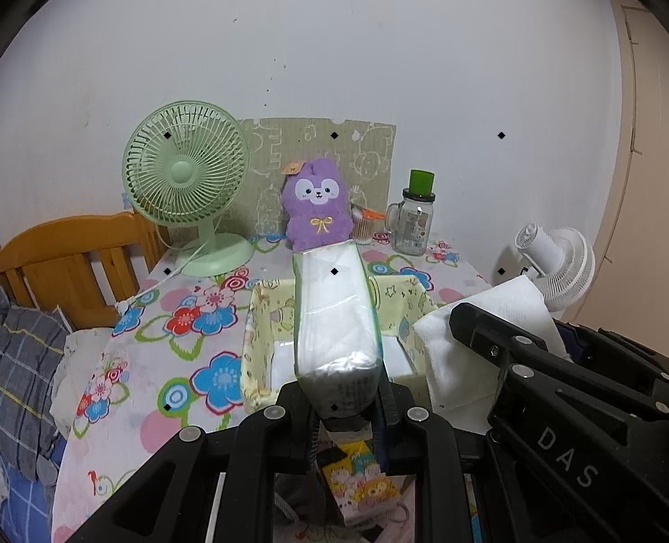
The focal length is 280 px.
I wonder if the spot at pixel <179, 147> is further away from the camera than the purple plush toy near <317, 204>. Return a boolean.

false

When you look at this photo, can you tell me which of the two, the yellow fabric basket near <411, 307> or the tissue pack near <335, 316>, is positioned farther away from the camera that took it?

the yellow fabric basket

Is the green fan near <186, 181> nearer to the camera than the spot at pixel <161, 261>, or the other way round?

the green fan near <186, 181>

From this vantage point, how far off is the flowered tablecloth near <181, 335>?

35.3 cm

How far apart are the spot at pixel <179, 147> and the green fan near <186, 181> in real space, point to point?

5.6 cm

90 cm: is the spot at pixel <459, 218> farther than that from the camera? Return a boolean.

false

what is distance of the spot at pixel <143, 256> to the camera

60.6 cm

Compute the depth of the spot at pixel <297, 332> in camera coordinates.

7.6 cm

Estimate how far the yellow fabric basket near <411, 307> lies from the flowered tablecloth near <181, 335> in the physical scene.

32.0 cm

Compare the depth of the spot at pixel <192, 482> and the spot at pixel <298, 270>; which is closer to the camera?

the spot at pixel <192, 482>

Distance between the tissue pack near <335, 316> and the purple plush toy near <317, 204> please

48.5 cm

